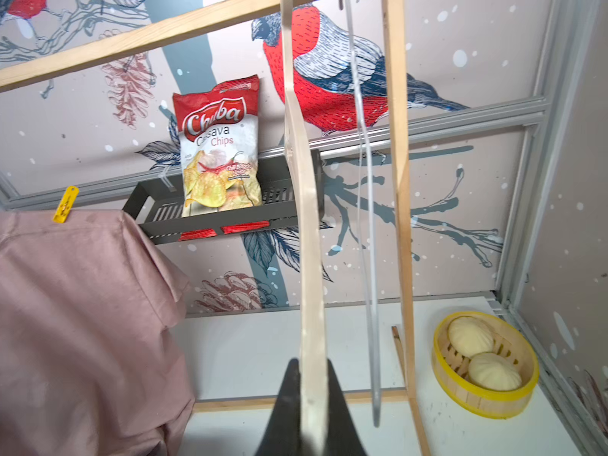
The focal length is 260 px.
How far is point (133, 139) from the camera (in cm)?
58.2
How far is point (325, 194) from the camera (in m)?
0.615
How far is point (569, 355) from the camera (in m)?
0.485
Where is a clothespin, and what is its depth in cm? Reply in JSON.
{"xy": [68, 197], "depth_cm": 38.8}
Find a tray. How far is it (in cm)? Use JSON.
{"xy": [165, 224], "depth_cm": 46.7}
